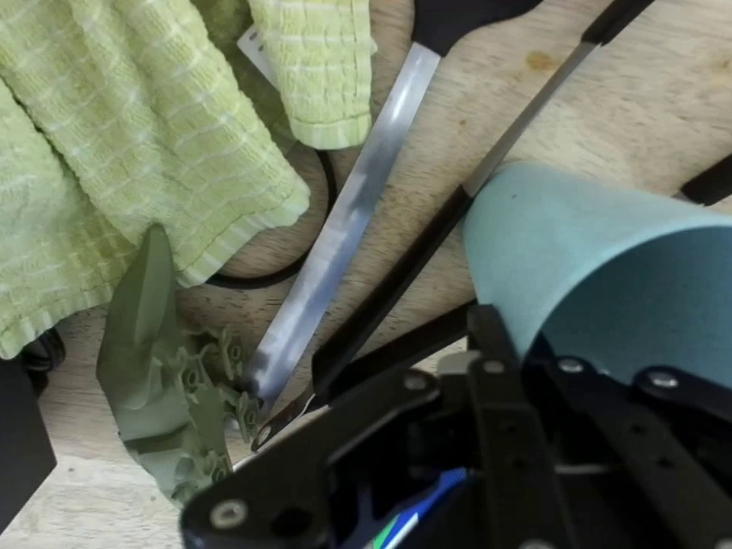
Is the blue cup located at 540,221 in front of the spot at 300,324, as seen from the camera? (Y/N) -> Y.
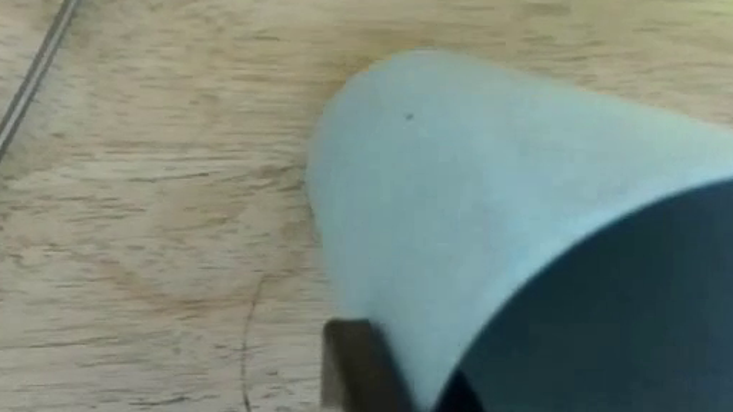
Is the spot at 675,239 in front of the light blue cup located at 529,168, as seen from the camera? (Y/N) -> N.
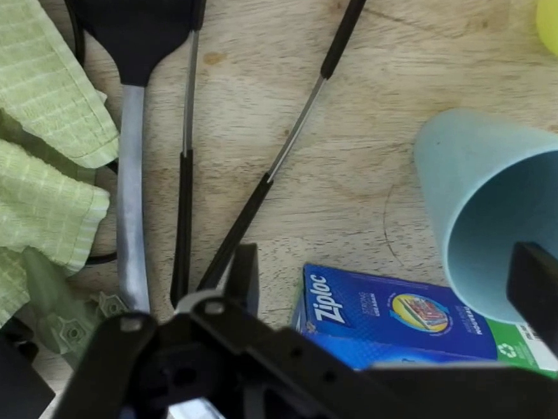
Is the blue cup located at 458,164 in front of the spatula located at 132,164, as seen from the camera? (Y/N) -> Y.
